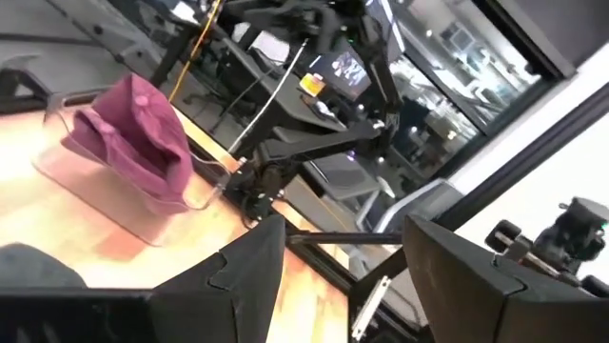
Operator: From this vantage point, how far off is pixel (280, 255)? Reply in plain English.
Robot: In this image, the depth of pixel (280, 255) is roughly 10 centimetres.
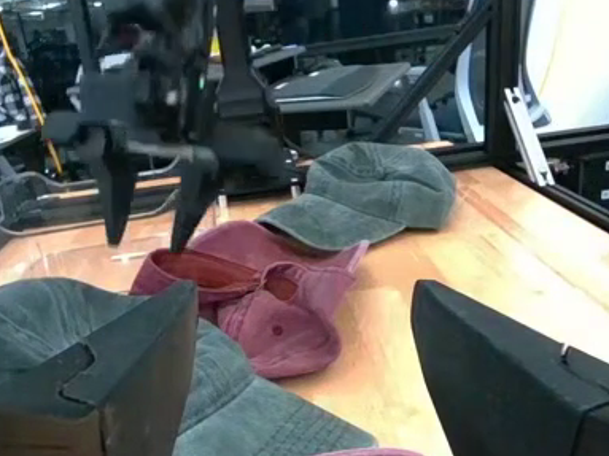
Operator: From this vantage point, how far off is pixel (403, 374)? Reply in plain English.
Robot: In this image, the depth of pixel (403, 374) is roughly 38 centimetres.
